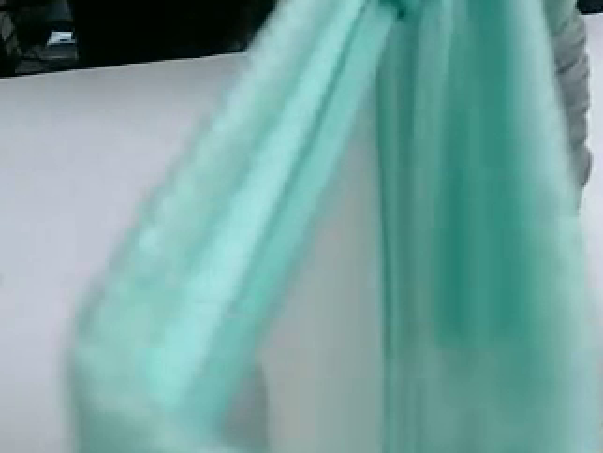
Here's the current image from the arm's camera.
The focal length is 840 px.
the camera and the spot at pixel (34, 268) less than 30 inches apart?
Yes.
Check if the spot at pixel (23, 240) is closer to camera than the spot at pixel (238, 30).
Yes.
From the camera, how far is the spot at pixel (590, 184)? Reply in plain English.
Depth: 15.6 inches.
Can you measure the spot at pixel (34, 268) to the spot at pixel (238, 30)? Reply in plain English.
Best guess: 13.0 inches.
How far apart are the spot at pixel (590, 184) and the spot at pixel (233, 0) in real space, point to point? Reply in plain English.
Around 13.1 inches, point to point.
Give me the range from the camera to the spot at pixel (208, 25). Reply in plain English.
25.3 inches from the camera.
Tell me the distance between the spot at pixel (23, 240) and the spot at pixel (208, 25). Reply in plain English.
Straight line: 12.4 inches.
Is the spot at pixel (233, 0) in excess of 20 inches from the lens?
Yes.
